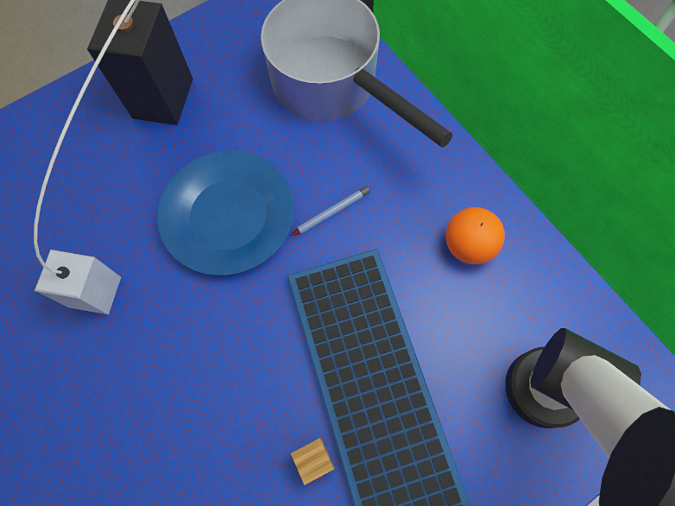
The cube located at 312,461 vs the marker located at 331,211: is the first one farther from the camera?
No
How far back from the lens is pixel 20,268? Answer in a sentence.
The estimated depth of pixel 20,268 from the camera is 0.738 meters.
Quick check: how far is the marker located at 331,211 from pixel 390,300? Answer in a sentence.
The vector from the marker located at 331,211 to pixel 390,300 has a length of 0.154 meters.
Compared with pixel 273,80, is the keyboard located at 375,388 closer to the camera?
Yes
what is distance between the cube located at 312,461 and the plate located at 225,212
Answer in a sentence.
As the crow flies, the cube located at 312,461 to the plate located at 225,212 is 0.359 meters.
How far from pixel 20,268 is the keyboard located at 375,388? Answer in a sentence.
The segment joining the keyboard located at 375,388 and pixel 20,268 has a length of 0.519 meters.
